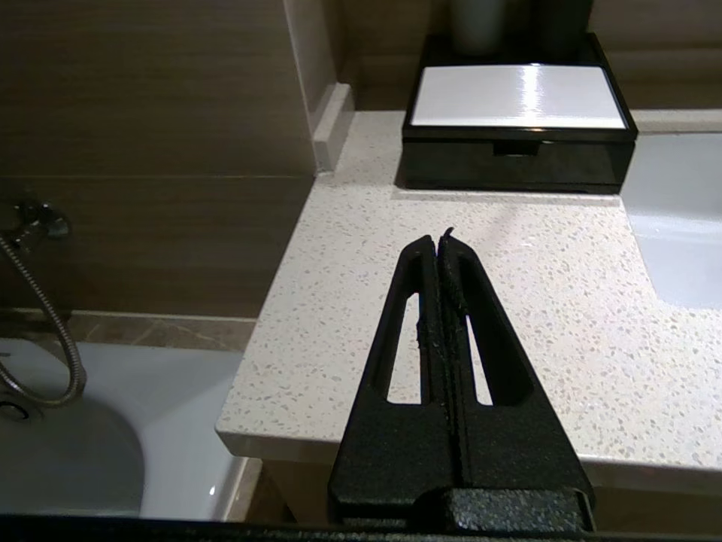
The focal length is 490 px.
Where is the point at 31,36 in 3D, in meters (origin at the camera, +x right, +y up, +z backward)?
(-0.317, 0.227, -0.497)

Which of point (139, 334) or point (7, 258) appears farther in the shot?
point (139, 334)

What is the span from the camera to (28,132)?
581 millimetres

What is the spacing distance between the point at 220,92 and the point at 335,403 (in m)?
0.335

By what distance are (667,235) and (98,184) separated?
0.718 meters

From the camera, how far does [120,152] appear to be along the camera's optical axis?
0.576m

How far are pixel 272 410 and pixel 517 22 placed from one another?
0.518 m

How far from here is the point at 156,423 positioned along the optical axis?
618mm

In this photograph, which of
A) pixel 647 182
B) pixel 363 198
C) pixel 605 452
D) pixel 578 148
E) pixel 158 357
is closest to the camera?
pixel 605 452

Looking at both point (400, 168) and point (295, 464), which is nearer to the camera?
point (295, 464)

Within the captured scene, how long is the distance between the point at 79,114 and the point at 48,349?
37.3 cm

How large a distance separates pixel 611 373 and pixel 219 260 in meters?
0.510

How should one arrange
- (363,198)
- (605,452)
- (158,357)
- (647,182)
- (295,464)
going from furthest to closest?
(158,357)
(647,182)
(363,198)
(295,464)
(605,452)

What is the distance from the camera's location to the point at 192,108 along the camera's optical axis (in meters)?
0.517

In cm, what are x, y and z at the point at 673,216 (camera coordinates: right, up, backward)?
(40.9, 7.2, -60.7)

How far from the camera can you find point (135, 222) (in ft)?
2.133

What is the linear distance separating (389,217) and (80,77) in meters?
0.347

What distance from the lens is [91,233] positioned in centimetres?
68.2

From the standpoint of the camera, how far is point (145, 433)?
2.000ft

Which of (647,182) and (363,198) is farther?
(647,182)

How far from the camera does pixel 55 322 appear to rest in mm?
619

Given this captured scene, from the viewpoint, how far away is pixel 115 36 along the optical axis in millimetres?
479

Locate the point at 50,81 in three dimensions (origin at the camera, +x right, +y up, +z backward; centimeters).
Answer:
(-31.9, 19.6, -52.8)
